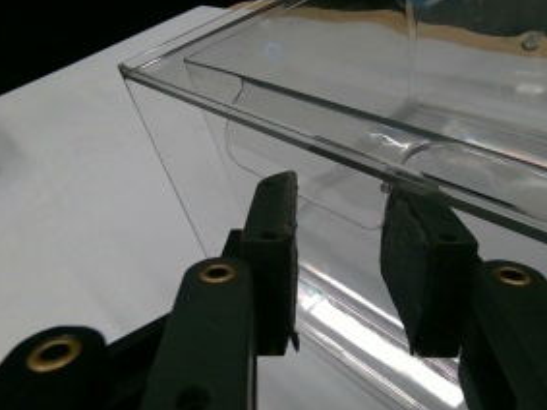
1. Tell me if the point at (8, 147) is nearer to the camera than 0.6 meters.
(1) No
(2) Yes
2
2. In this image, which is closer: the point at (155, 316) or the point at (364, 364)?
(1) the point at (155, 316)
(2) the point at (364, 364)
2
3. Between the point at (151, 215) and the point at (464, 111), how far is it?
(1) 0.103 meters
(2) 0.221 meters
2
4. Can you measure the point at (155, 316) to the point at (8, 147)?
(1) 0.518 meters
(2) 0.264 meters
2
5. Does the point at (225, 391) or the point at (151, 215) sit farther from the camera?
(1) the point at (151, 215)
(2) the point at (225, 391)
1
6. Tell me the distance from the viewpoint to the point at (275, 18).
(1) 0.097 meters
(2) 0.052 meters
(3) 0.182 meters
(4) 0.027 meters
3
